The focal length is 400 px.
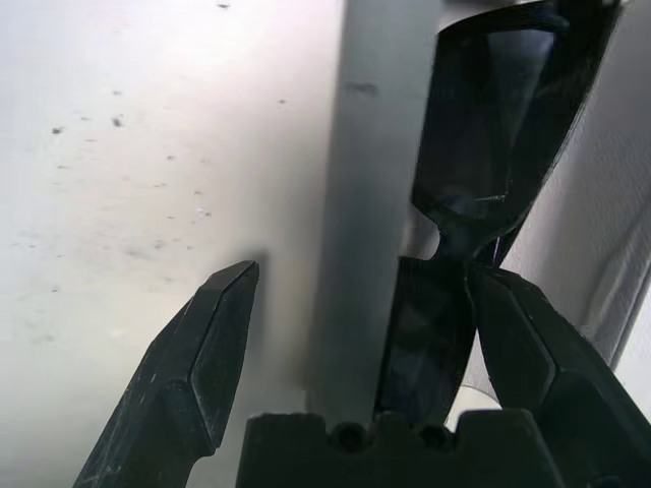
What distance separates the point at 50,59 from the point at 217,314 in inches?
3.22

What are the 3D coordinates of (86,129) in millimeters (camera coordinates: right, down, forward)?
(-66, -32, 112)

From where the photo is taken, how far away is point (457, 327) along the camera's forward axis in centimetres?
11.8

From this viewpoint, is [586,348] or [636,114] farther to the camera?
[636,114]

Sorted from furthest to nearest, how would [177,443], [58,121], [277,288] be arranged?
[277,288], [58,121], [177,443]

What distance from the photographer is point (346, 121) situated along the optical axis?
0.390ft

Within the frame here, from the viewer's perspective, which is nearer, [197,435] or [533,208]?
[197,435]

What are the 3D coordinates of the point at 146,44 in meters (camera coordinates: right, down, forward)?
(-0.047, -0.054, 0.108)

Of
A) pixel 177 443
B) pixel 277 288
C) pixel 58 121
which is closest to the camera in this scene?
pixel 177 443

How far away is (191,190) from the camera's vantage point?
12.3 centimetres

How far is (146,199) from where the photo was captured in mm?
122

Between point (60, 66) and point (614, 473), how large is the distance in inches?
5.93

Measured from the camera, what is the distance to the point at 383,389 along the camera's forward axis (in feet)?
0.403

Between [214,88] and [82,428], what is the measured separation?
0.128m

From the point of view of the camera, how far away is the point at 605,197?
0.395ft

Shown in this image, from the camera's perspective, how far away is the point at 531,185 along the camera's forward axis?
0.109 metres

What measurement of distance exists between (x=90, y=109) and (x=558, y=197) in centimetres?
14.9

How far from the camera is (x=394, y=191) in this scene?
4.60 inches

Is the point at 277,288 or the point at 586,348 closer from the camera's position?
the point at 586,348

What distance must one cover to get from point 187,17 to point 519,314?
0.371 ft

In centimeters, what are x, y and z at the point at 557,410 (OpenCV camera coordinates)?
(4.7, 3.3, 7.8)

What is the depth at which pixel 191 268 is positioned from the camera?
0.131 m
